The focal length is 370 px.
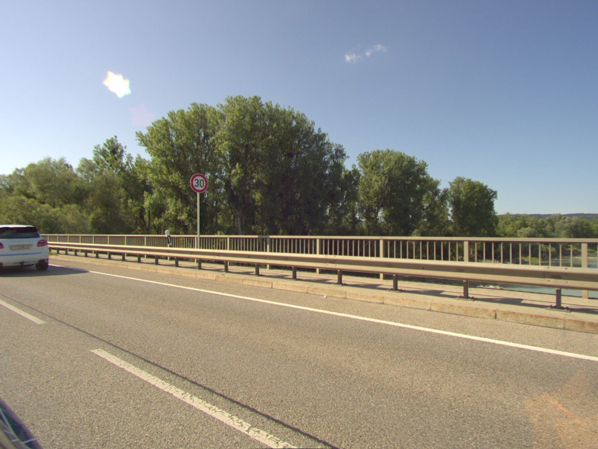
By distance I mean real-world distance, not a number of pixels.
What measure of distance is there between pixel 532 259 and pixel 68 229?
49.7 m

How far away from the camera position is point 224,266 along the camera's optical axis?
10806 millimetres

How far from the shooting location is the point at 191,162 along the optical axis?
7451 cm

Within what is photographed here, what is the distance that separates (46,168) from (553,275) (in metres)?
66.7

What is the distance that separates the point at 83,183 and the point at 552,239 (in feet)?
220

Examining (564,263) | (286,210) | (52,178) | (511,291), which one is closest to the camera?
(564,263)

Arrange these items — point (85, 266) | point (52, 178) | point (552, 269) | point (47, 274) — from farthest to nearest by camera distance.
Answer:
point (52, 178)
point (85, 266)
point (47, 274)
point (552, 269)

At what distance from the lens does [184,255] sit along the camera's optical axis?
1164 centimetres

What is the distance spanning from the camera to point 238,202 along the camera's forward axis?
237 ft

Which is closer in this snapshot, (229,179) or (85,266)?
(85,266)

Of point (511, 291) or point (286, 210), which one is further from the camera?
point (286, 210)

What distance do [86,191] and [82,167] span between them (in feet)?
13.4

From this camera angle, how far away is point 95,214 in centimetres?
6135

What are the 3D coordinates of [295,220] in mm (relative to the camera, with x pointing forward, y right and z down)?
(75889, -696, -853)

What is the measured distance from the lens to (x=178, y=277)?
36.7 ft

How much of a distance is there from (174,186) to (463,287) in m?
76.4

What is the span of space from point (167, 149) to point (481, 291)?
75001mm

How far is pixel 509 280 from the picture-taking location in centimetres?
579

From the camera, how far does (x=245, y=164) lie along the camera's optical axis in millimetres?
72079

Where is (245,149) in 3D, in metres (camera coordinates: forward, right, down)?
(77.03, -11.16, -15.01)

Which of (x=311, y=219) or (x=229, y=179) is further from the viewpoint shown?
(x=311, y=219)

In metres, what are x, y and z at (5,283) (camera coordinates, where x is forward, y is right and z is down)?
(10.97, -8.73, 1.69)

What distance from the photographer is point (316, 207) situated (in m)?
78.0
